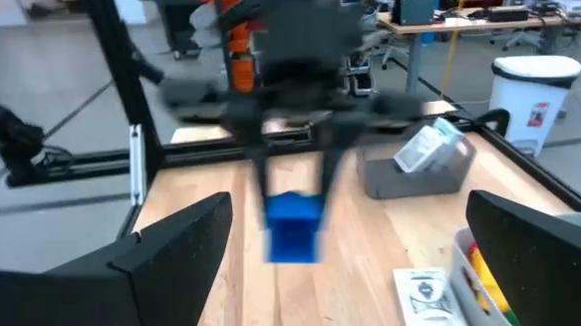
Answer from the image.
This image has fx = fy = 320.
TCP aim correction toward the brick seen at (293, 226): 2.5 centimeters to the left, 5.9 centimeters down
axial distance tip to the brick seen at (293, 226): 7.3 centimeters
